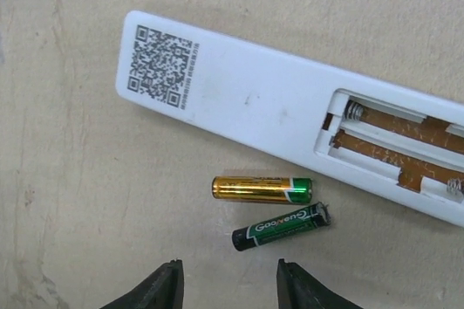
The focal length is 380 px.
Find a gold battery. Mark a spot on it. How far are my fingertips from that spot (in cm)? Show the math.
Where the fingertips would meet: at (230, 271), depth ≈ 14.8 cm
Gold battery: at (245, 189), depth ≈ 16.1 cm
Forward = object depth − fingertip depth = 16.1 − 14.8 = 1.3 cm
Right of the fingertips ≈ 0.6 cm
Down from the fingertips ≈ -3.2 cm
Total distance = √(forward² + right² + down²) = √(1.3² + 0.6² + (-3.2)²) = 3.5 cm
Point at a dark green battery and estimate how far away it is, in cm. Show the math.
Pixel: (309, 218)
Edge pixels: (233, 240), (327, 212)
Span in the image = √((327 − 233)² + (240 − 212)²) = 98 px
Physical span ≈ 4.3 cm
Depth = focal length × physical span ÷ span in the image = 380 × 4.3 ÷ 98 = 16.7 cm
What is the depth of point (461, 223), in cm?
12.2
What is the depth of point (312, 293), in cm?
10.8
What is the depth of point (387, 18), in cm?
13.2
